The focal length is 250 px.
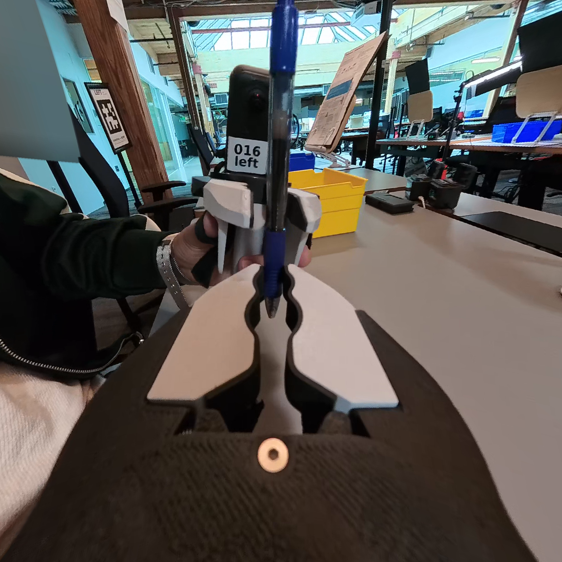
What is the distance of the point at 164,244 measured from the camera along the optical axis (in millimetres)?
277

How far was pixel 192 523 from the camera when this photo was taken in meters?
0.041

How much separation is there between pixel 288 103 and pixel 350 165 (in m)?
1.302

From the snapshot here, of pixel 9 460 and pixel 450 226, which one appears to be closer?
pixel 9 460

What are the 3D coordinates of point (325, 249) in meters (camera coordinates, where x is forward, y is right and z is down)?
(0.463, 0.081, -0.058)

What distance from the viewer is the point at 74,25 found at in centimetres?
426.0

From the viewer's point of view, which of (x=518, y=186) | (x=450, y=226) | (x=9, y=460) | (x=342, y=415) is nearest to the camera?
(x=342, y=415)

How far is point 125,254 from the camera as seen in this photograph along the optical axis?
0.977ft

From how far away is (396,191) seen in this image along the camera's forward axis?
2.580 ft

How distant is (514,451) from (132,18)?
677.4 cm

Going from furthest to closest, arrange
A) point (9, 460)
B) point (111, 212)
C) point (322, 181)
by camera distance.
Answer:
point (111, 212) → point (322, 181) → point (9, 460)

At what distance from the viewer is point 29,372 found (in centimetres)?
23.6

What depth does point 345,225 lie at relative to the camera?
50.9 centimetres

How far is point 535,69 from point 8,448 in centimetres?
238.1

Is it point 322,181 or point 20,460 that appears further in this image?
point 322,181

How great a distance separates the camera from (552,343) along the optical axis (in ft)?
0.803

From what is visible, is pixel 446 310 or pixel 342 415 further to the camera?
pixel 446 310

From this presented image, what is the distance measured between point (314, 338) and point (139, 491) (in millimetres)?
57

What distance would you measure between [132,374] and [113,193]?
1.178 m

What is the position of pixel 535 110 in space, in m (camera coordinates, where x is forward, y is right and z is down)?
(1.491, 1.468, -0.986)

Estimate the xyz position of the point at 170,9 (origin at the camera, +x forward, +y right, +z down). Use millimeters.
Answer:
(4271, -1901, -4660)

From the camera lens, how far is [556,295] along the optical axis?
1.003 ft

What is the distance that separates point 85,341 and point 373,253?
18.24 inches
